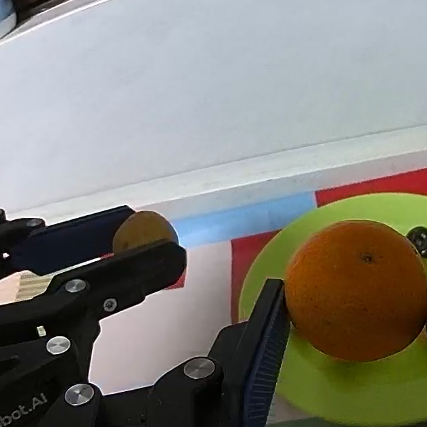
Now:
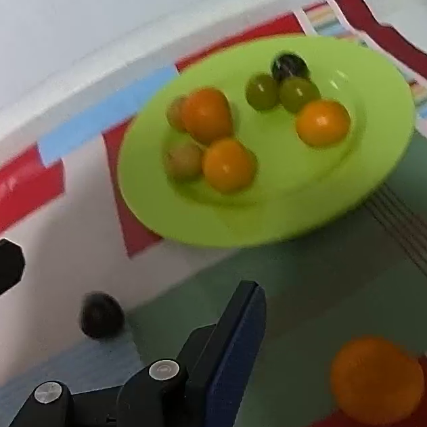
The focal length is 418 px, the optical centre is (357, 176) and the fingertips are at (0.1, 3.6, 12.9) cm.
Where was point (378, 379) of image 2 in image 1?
out of view
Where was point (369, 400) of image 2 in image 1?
out of view
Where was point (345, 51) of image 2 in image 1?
out of view
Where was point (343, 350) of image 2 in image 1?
out of view
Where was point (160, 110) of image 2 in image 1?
[291, 241]
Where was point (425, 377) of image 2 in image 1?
out of view
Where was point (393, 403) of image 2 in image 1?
out of view
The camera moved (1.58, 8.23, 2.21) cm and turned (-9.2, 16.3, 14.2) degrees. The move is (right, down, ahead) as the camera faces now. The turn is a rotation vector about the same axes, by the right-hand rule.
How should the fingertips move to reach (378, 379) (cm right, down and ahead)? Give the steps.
Same point in image 1: out of view, so can't triangulate
Depth ≈ 15.1 cm
Right of the camera ≈ 0.8 cm
Down from the camera ≈ 8.0 cm
From the fingertips = (right, down, depth) - fingertips = (0.8, 8.0, 15.1) - (0.1, 3.6, 12.9) = (0.7, 4.4, 2.2) cm
Between the fingers? no
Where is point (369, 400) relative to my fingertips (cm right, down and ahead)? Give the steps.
Same point in image 1: out of view, so can't triangulate
Depth ≈ 14.9 cm
Right of the camera ≈ 0.5 cm
Down from the camera ≈ 8.9 cm
From the fingertips = (right, down, depth) - fingertips = (0.5, 8.9, 14.9) - (0.1, 3.6, 12.9) = (0.4, 5.3, 2.0) cm
Between the fingers? no
